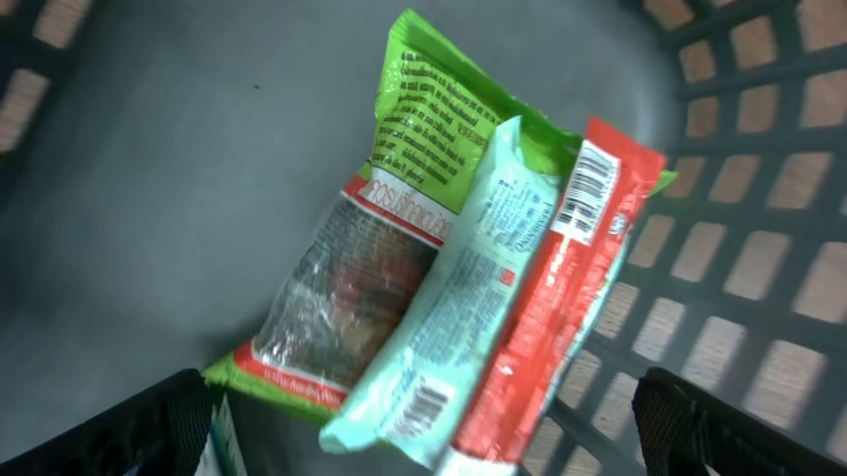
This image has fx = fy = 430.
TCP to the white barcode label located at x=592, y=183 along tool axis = 68mm
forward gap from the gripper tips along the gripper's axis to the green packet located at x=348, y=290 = 61mm
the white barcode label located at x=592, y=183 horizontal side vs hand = Right
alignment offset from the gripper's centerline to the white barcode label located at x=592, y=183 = Right by 58mm, then up by 25mm
